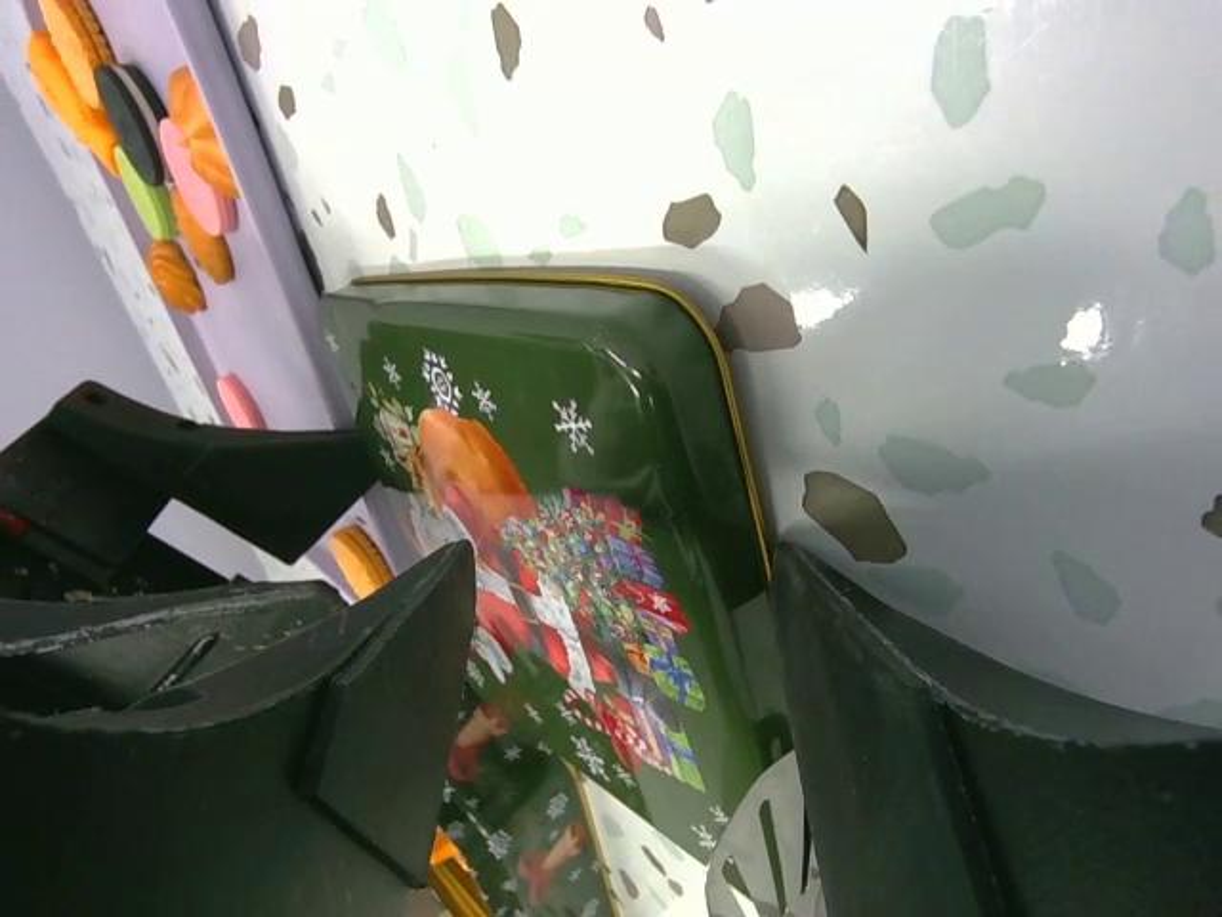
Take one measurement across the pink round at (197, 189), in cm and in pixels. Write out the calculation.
True size ≈ 5.0 cm
Edges: (158, 134), (229, 232)
Apparent size = sqrt((229 - 158)^2 + (232 - 134)^2) = 121 px
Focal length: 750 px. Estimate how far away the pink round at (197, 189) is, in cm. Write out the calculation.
Distance from the camera = focal length * true size / apparent size = 750 * 5.0 / 121 = 31.0 cm
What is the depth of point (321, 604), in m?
0.20
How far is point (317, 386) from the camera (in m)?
0.30
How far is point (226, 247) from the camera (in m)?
0.32
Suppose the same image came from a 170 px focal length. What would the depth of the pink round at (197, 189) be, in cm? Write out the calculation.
Distance from the camera = focal length * true size / apparent size = 170 * 5.0 / 121 = 7.0 cm
